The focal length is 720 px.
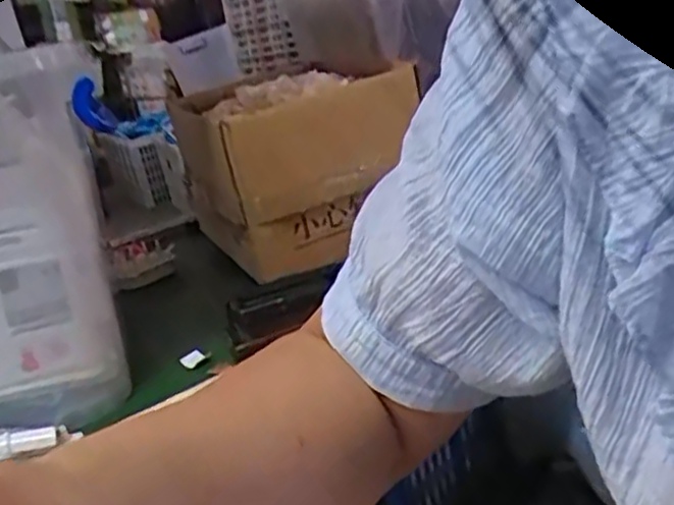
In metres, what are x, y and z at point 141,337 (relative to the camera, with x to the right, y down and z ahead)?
(-0.265, 0.115, 0.979)

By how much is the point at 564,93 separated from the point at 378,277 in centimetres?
11.1

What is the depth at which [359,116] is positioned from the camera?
770mm

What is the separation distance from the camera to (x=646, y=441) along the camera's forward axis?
0.899 ft

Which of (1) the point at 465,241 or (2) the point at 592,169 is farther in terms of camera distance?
(1) the point at 465,241

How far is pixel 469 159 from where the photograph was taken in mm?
288

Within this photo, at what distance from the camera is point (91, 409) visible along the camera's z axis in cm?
63.3

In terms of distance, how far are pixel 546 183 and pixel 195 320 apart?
2.889 ft

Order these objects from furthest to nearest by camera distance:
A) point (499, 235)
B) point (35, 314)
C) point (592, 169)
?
point (35, 314), point (499, 235), point (592, 169)

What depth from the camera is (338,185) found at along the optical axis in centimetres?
76.8

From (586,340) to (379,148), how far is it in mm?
533

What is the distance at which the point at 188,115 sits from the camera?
92.7cm

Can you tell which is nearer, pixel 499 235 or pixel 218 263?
pixel 499 235

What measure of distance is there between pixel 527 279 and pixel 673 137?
0.257 feet

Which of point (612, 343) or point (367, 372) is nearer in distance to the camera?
point (612, 343)

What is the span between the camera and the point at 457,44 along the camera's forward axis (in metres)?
0.30

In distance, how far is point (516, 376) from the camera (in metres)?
0.31

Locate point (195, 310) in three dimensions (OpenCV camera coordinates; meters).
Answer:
(-0.213, 0.087, 1.085)

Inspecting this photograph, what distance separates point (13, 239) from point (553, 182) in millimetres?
434

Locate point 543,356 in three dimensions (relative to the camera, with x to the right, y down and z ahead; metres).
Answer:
(0.087, 0.044, 0.305)

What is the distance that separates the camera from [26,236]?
0.56m

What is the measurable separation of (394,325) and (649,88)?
0.14 meters

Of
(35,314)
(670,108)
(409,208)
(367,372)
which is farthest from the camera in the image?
(35,314)
